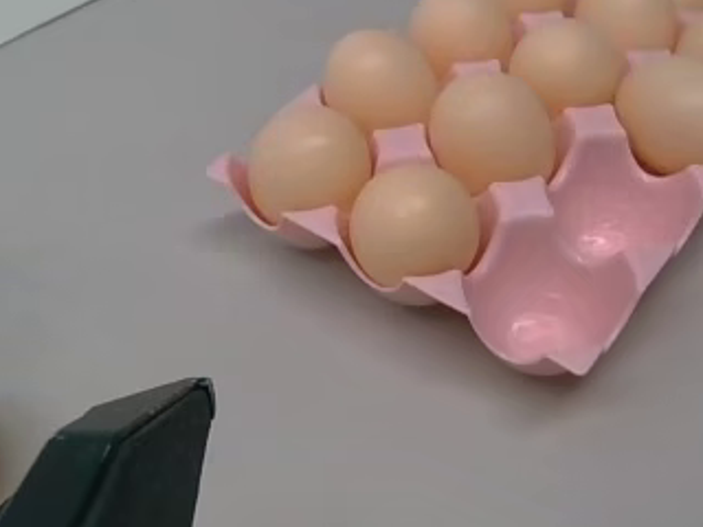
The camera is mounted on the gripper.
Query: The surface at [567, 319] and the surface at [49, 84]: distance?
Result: That's roughly 23.3 centimetres.
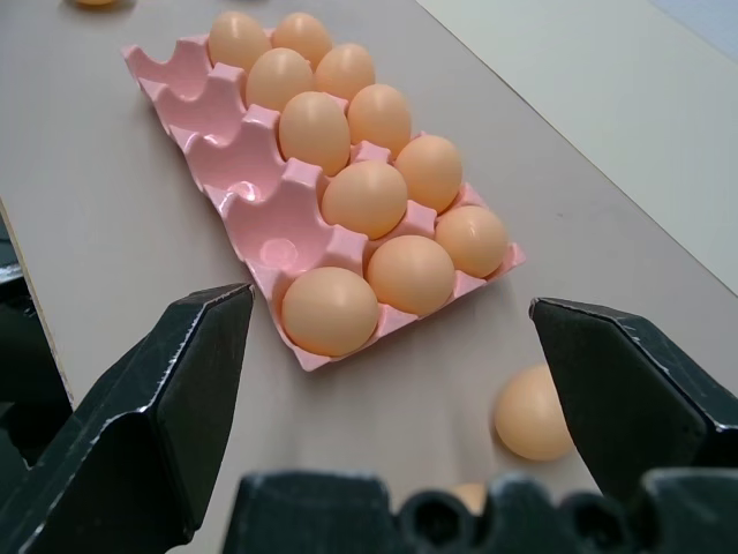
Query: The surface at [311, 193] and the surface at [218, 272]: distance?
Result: That's roughly 6.2 centimetres.
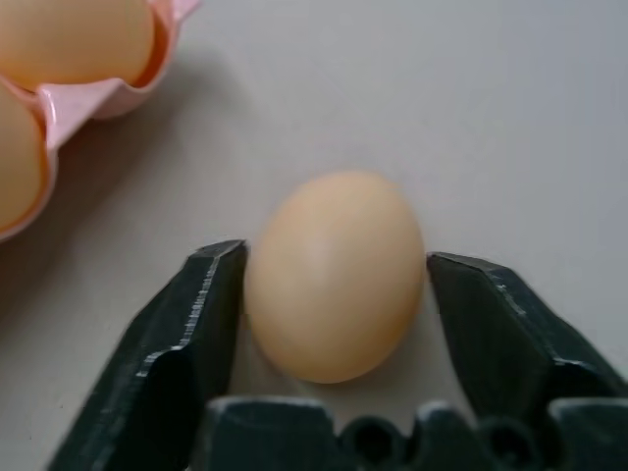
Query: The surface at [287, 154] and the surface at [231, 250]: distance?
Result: That's roughly 4.4 centimetres.
